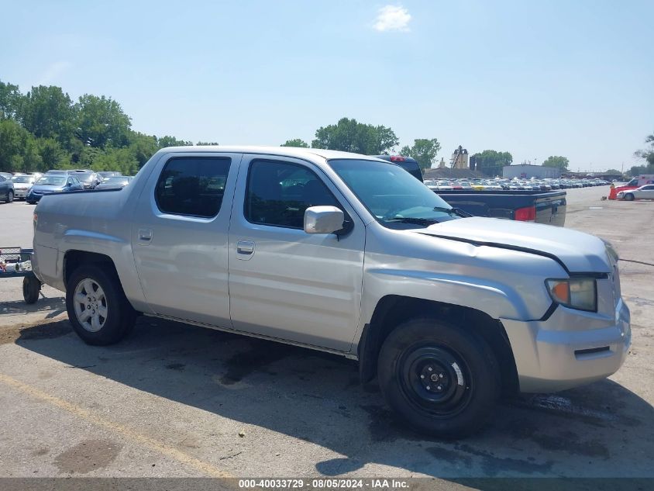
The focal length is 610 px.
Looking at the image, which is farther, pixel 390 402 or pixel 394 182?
pixel 394 182

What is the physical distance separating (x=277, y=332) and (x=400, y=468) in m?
1.54

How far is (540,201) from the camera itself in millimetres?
8061

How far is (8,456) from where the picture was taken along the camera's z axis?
3693 millimetres

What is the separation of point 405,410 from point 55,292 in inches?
235

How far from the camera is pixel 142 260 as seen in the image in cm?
538

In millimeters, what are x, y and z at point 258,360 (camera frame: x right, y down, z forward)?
(-632, 1058, 5582)

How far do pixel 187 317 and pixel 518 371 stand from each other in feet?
9.24

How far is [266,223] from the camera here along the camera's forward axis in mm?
4735

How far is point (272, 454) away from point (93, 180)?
32.9m

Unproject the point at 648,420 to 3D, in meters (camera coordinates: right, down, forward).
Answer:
(2.33, 1.27, 4.39)

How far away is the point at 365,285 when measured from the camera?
420cm

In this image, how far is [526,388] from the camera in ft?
12.6

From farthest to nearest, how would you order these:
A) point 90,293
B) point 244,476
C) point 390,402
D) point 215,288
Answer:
1. point 90,293
2. point 215,288
3. point 390,402
4. point 244,476

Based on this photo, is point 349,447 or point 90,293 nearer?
point 349,447

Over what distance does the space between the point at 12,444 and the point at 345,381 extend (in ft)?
8.24

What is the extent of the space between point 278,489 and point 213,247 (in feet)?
7.06

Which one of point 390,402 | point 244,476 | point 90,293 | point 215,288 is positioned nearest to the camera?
point 244,476

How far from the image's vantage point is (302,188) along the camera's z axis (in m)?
4.70

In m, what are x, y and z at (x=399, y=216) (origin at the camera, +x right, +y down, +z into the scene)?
(0.54, -0.21, 4.53)

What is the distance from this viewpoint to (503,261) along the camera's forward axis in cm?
376

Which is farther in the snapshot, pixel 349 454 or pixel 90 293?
pixel 90 293

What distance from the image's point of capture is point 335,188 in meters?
4.51
